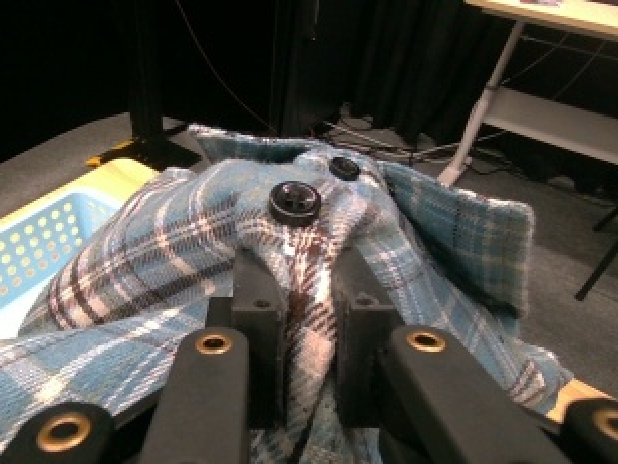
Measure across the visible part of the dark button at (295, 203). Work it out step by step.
Physical span: about 1.2 cm
Opposite edges: (269, 203), (320, 203)
Apparent span = 320 - 269 = 51 px
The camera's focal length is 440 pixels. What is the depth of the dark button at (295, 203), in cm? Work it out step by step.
Depth = focal length * physical span / apparent span = 440 * 1.2 / 51 = 10.4 cm
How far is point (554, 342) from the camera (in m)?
1.25
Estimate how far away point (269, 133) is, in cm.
169.6
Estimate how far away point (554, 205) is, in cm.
176.3
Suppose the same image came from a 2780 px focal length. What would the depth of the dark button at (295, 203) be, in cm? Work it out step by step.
Depth = focal length * physical span / apparent span = 2780 * 1.2 / 51 = 65.4 cm
